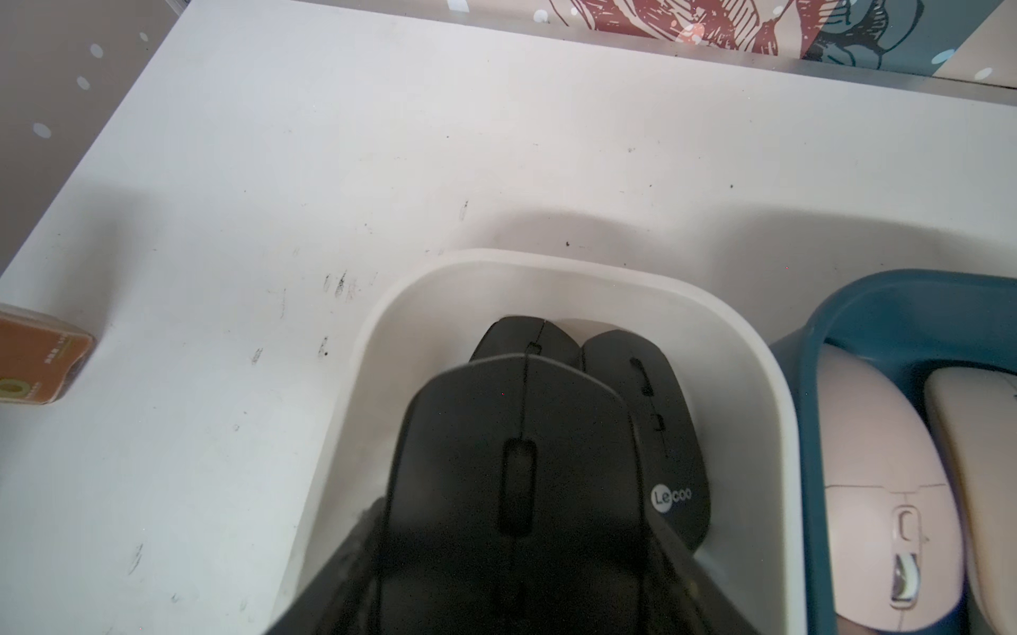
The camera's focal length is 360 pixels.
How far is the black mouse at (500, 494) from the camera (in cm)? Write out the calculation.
Real size ~ 5.2 cm
Edges: (387, 494), (640, 494)
Size in the image = 640 - 387 = 253 px
Distance = focal length * real size / size in the image = 360 * 5.2 / 253 = 7.4 cm
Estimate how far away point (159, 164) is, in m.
0.262
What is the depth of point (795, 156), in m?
0.229
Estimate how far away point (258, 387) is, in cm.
20.7
